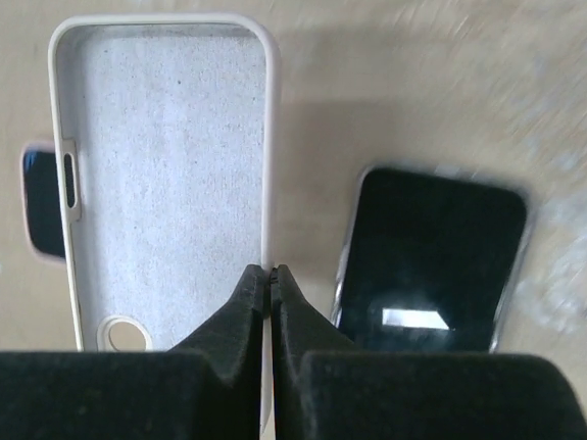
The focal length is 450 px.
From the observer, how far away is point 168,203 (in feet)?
0.508

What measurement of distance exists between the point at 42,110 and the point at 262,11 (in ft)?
0.499

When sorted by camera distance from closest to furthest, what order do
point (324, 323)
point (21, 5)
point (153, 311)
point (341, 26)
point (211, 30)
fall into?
point (324, 323) → point (211, 30) → point (153, 311) → point (341, 26) → point (21, 5)

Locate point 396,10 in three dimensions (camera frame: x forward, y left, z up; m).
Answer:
(0.191, -0.043, 0.089)

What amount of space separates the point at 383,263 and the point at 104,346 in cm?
12.7

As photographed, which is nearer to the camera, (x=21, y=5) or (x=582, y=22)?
(x=582, y=22)

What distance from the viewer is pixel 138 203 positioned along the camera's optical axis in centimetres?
15.7

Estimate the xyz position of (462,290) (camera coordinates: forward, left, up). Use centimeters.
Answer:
(20.0, -7.5, -3.1)

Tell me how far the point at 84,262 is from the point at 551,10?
0.204 metres

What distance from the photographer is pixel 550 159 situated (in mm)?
185

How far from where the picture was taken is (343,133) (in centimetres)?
20.9

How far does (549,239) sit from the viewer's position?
19.2 cm

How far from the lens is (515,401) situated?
3.3 centimetres

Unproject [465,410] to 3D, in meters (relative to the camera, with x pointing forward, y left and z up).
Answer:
(0.033, -0.013, -0.014)

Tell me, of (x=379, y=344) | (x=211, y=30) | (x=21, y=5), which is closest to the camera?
(x=211, y=30)

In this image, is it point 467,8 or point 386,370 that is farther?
point 467,8

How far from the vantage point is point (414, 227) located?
20.1 cm

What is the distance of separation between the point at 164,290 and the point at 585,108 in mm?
177

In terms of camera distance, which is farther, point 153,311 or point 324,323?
point 153,311

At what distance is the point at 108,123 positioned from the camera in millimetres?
151

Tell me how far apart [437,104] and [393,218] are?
5.3cm

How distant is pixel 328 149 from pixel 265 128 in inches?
3.23

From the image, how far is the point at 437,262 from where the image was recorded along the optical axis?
201 millimetres
